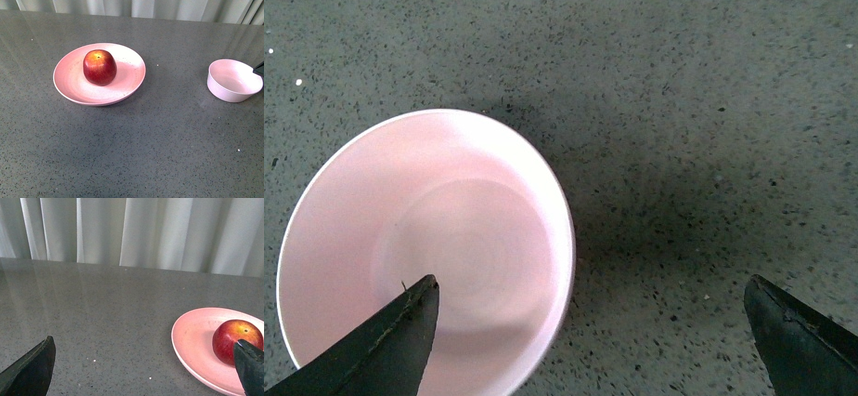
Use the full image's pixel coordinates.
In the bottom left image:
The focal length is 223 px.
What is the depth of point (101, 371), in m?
0.381
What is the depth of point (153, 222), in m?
0.675
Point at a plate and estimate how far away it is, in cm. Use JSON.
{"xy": [194, 340], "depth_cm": 44.5}
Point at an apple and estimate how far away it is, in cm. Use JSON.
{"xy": [233, 336], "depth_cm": 36.5}
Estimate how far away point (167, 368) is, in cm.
38.7
